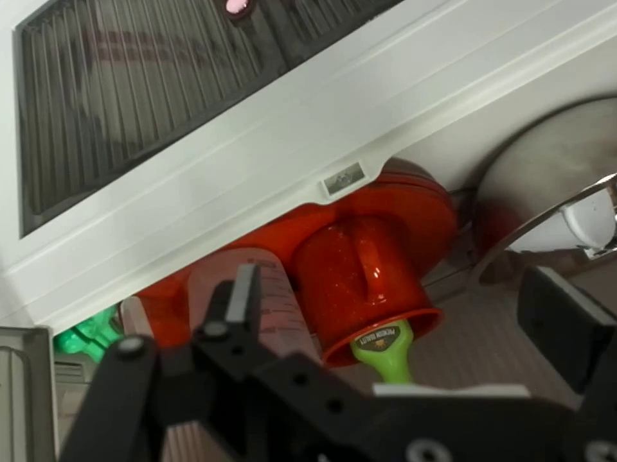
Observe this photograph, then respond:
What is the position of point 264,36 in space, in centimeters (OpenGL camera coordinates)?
(-2.6, 11.2, -27.2)

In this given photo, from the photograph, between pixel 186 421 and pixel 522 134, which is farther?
pixel 522 134

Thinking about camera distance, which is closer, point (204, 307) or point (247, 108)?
point (247, 108)

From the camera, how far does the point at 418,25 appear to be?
22.5 centimetres

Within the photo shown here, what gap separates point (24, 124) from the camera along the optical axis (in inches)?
13.40

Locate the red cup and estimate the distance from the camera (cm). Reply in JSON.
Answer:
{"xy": [337, 289], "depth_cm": 31.4}

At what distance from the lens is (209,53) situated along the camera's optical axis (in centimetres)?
28.8

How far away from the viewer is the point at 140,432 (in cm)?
8.4

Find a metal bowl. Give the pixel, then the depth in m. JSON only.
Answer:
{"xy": [580, 137], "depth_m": 0.287}

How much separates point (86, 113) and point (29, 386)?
177 millimetres

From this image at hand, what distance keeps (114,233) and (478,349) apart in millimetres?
334

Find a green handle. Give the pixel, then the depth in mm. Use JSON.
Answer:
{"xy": [391, 353], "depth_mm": 314}

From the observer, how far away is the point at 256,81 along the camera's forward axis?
259 millimetres

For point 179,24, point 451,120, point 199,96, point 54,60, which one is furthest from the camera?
point 54,60

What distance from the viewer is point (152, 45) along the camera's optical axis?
315 millimetres

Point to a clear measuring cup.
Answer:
[270, 289]

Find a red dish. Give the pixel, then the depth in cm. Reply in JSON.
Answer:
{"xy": [423, 215], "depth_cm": 33.0}

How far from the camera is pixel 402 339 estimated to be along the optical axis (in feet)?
1.03

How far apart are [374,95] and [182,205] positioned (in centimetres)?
11.2

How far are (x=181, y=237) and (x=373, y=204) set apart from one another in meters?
0.13

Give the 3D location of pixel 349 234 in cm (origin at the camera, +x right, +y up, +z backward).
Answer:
(2.8, -0.2, -32.7)

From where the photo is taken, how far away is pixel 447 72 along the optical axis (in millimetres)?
211
